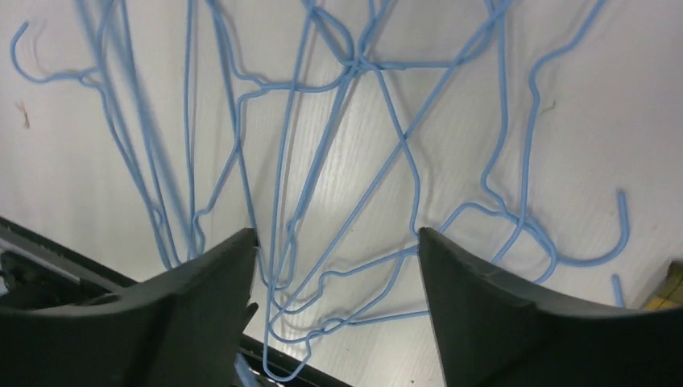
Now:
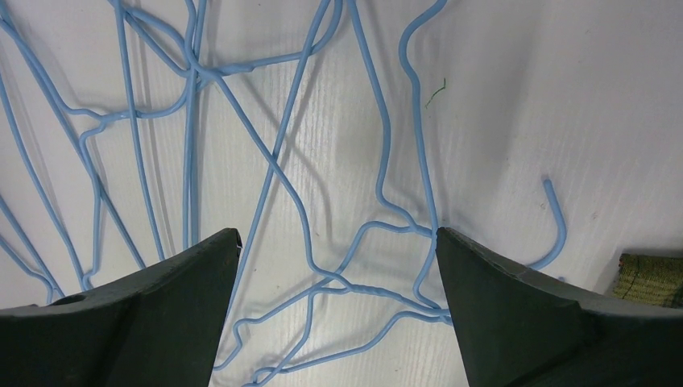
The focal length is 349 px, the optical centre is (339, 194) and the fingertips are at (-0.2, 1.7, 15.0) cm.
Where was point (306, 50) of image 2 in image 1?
[456, 61]
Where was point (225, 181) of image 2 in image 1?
[352, 153]
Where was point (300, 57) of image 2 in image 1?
[449, 66]
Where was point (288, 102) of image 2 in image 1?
[428, 99]
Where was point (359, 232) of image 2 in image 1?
[457, 210]
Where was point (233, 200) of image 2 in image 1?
[353, 169]
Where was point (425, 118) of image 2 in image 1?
[536, 127]
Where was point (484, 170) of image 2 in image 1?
[569, 177]
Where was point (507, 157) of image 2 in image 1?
[591, 169]
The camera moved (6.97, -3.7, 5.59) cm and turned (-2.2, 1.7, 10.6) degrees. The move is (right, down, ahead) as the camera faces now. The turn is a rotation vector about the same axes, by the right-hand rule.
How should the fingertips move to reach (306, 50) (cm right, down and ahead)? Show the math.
Match in image 1: (456, 61)
Lens distortion: small
With the camera's turn undone = (456, 61) rotated by (2.2, -1.7, -10.6) degrees = (419, 28)
Disparity in x = 419 − 306 = 113 px
Pixels from centre = 419 − 339 = 80 px
Depth = (focal length × move right − pixels from centre × move ahead) ÷ disparity = (349 × 6.97 − 80 × 5.59) ÷ 113 = (2432.53 − 447.2) ÷ 113 = 1985.33 ÷ 113 = 17.6 cm
Right of the camera = (x − centre x) × depth ÷ focal length = (306 − 339) × 17.6 ÷ 349 = -1.7 cm
Down from the camera = (y − centre y) × depth ÷ focal length = (50 − 194) × 17.6 ÷ 349 = -7.3 cm
Offset = (right, down, depth) − fingertips = (-1.7, -7.3, 17.6) − (-0.2, 1.7, 15.0) = (-1.5, -9.0, 2.6) cm
Between the fingers? no
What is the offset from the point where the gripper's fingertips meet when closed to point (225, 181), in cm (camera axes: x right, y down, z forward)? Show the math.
Match in image 1: (352, 153)
Lens distortion: small
With the camera's turn undone = (352, 153) rotated by (2.2, -1.7, -10.6) degrees = (333, 139)
Disparity in x = 333 − 225 = 108 px
Pixels from centre = 333 − 339 = -6 px
Depth = (focal length × move right − pixels from centre × move ahead) ÷ disparity = (349 × 6.97 − (-6) × 5.59) ÷ 108 = (2432.53 − (-33.54)) ÷ 108 = 2466.07 ÷ 108 = 22.8 cm
Right of the camera = (x − centre x) × depth ÷ focal length = (225 − 339) × 22.8 ÷ 349 = -7.4 cm
Down from the camera = (y − centre y) × depth ÷ focal length = (181 − 194) × 22.8 ÷ 349 = -0.8 cm
Offset = (right, down, depth) − fingertips = (-7.4, -0.8, 22.8) − (-0.2, 1.7, 15.0) = (-7.2, -2.5, 7.8) cm
Between the fingers? no
